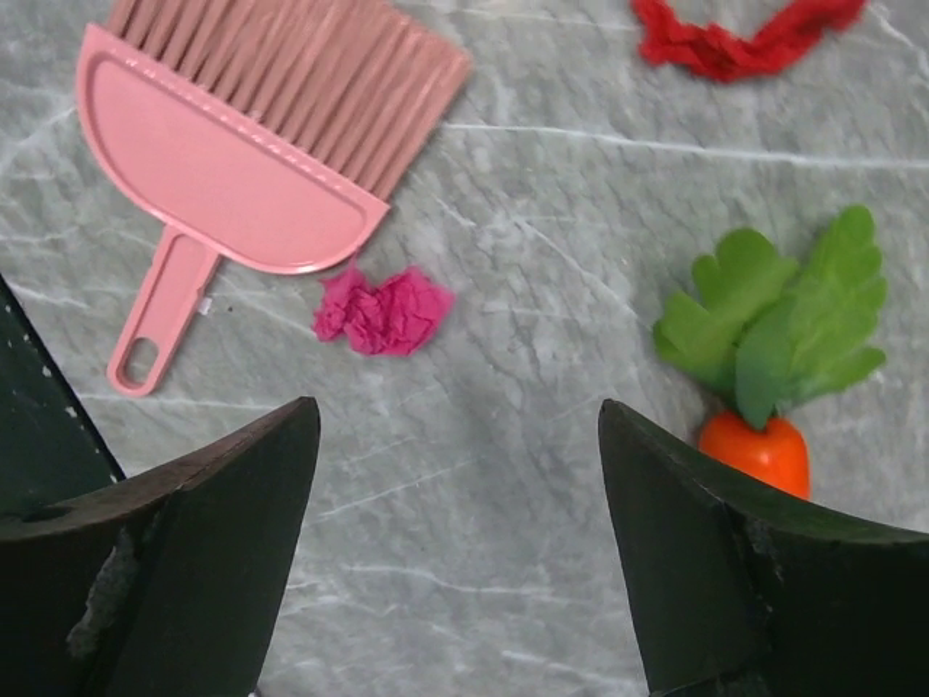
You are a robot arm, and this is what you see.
- Counting objects from the left edge of the photo, would the red strip be counted before the dustpan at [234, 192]?
- no
- With respect to the dustpan, does a leftward slide of the gripper in the camera image move it away from it or toward it?
- toward it
- Which vertical line of a 3x3 composition grid lies closer to the red strip: left or right?
- right
